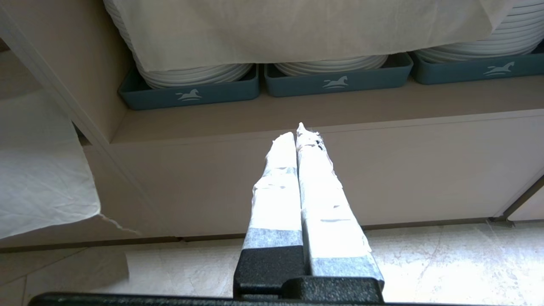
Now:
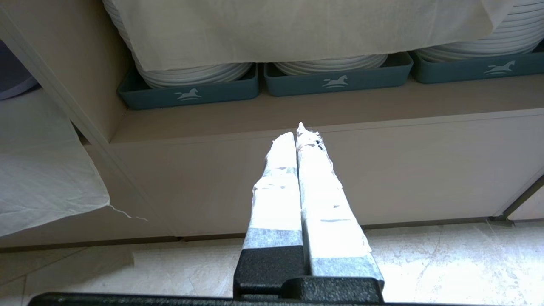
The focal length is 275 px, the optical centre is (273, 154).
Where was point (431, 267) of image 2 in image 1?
[431, 268]
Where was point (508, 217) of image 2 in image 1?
[508, 218]
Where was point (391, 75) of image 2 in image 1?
[391, 76]
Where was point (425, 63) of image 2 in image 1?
[425, 64]
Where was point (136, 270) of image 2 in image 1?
[136, 270]
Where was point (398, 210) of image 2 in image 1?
[398, 210]
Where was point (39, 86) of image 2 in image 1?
[40, 87]
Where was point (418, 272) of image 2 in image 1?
[418, 272]
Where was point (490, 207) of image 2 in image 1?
[490, 207]
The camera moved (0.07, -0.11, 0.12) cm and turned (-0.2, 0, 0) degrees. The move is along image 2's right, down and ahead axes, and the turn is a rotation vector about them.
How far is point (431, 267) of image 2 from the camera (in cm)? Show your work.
In image 1: (431, 268)
Lens distortion: small
Corrected for the turn = (431, 268) rotated by (0.2, 0, 0) degrees = (431, 267)
Disparity in x = 431 − 431 = 0 px, too small to triangulate
Depth by eye ≈ 67.7 cm
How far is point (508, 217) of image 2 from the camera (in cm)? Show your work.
In image 1: (508, 218)
Lens distortion: small
Corrected for the turn = (508, 218) rotated by (0.2, 0, 0) degrees = (508, 217)
Disparity in x = 508 − 508 = 0 px, too small to triangulate
Depth by eye ≈ 64.2 cm
